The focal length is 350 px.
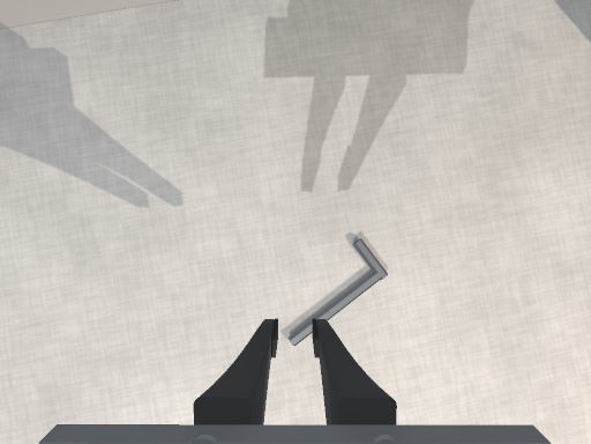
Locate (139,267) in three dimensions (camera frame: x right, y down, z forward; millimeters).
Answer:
(-97, 28, 218)

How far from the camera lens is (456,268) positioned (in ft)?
0.740

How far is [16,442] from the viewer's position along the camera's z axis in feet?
0.685

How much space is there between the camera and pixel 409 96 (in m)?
0.231

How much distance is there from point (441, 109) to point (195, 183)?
167 millimetres

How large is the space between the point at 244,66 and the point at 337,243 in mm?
129

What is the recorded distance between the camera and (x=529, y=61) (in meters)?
0.236

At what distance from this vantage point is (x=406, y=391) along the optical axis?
0.220 m

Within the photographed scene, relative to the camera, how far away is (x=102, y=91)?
0.223m

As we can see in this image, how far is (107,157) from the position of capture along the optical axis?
0.221 metres

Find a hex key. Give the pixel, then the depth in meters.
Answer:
(348, 295), 0.216 meters

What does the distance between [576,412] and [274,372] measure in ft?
0.635

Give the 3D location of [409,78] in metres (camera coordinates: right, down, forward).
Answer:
(0.075, -0.095, 0.232)

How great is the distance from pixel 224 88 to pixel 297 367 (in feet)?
0.597

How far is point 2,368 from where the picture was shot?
211 mm
